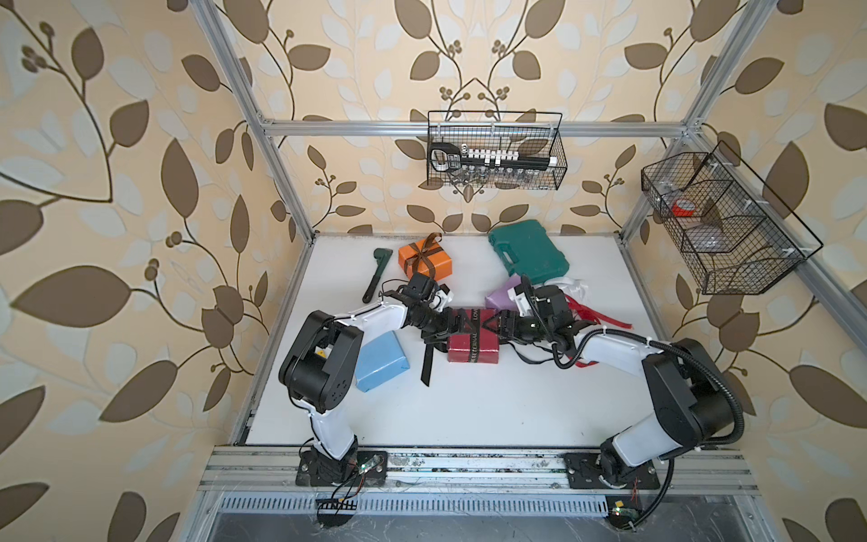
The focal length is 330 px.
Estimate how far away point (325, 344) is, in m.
0.54
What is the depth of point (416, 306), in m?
0.72
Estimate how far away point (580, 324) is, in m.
0.69
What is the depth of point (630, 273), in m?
1.13
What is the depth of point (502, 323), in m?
0.80
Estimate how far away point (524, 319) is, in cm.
80.8
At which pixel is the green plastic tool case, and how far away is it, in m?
(526, 250), 1.123 m
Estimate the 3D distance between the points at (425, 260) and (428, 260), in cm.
1.2
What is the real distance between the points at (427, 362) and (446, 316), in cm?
18.5
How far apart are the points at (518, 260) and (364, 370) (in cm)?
58.4
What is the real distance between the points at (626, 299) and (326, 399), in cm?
93.9
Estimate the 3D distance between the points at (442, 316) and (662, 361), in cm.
47.9
